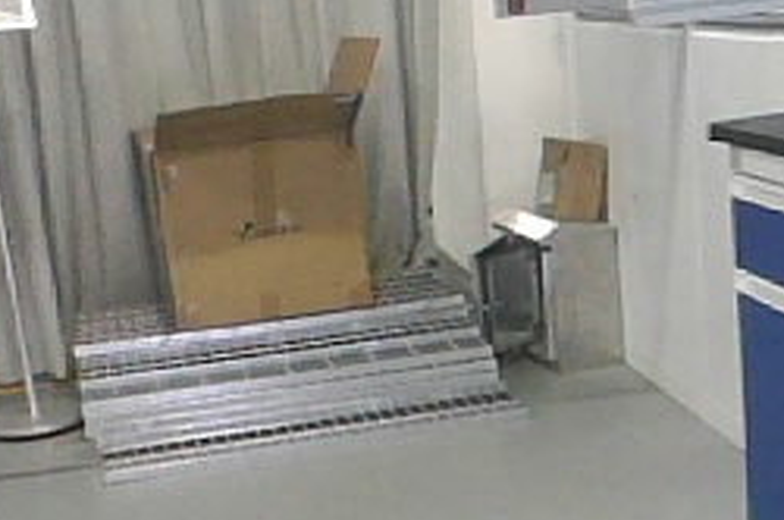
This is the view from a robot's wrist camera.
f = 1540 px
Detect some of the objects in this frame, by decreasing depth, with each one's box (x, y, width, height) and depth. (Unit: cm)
1. cardboard box: [536, 138, 72, 84], 385.3 cm
2. cardboard box: [141, 38, 238, 291], 369.7 cm
3. stacked metal panel: [75, 273, 442, 209], 353.0 cm

